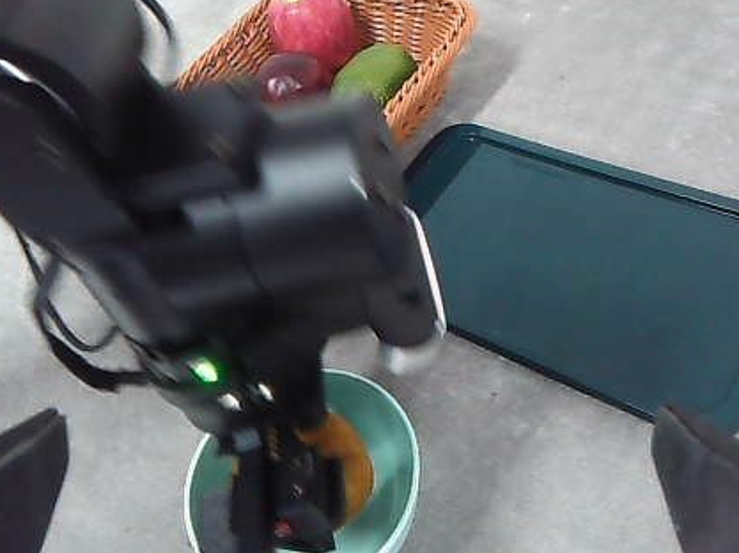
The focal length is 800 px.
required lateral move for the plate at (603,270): Right
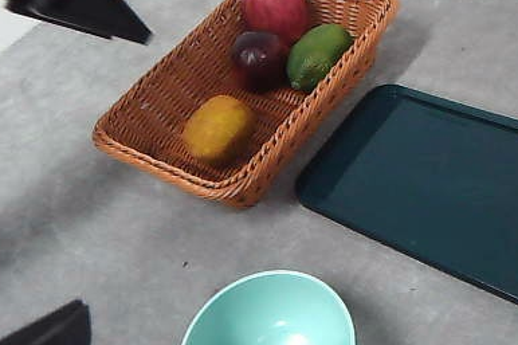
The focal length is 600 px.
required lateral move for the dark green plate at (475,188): Right
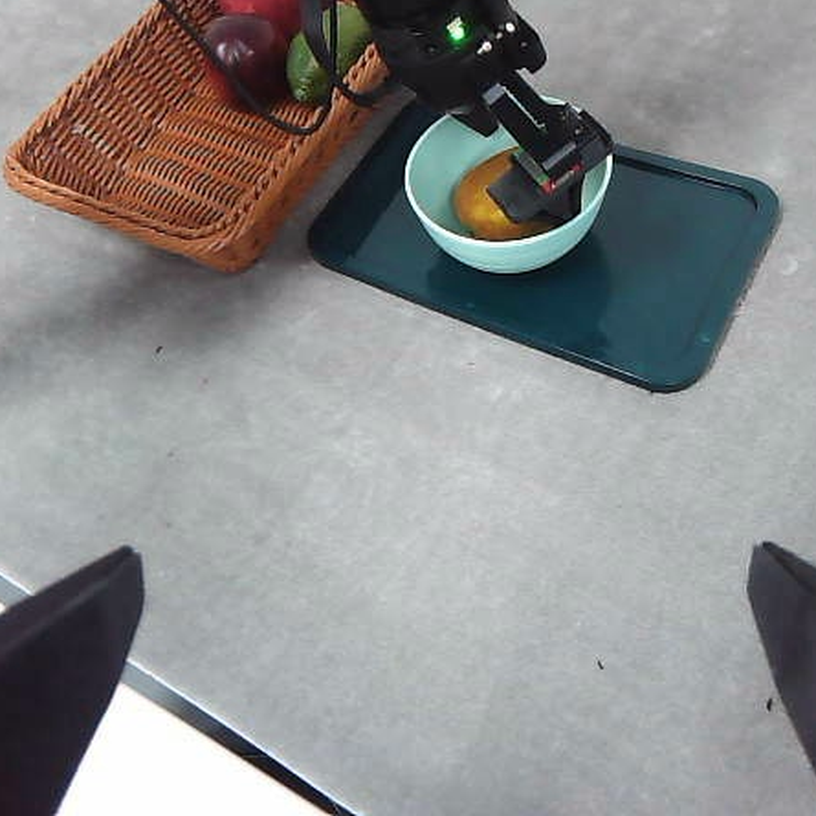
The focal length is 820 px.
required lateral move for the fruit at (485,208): Right
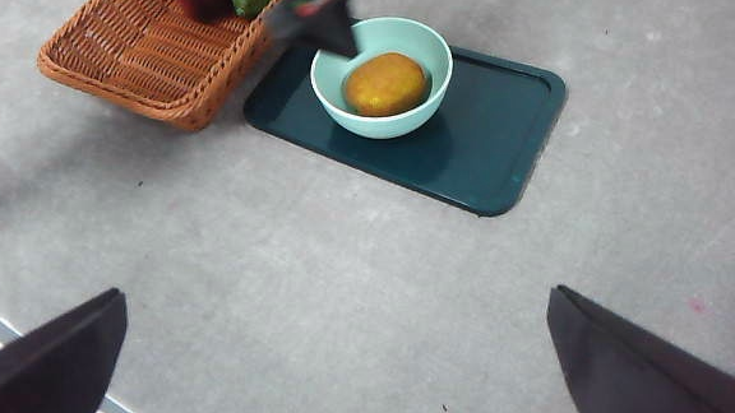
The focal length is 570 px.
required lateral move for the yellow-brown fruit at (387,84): Right
